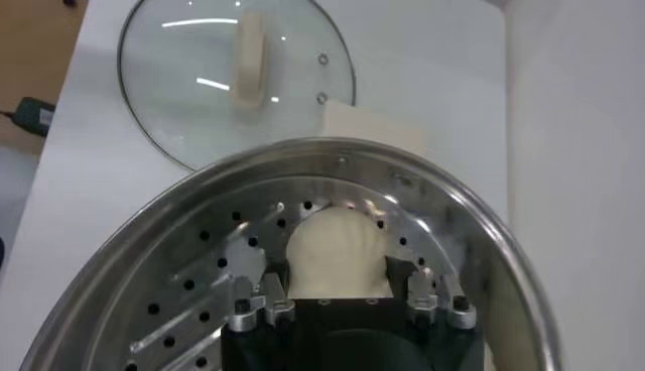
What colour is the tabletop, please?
White
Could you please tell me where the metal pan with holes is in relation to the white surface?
The metal pan is on the white surface.
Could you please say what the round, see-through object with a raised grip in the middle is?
A glass lid
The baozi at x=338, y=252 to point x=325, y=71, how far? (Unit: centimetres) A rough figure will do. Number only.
31
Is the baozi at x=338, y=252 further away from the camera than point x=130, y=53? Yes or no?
no
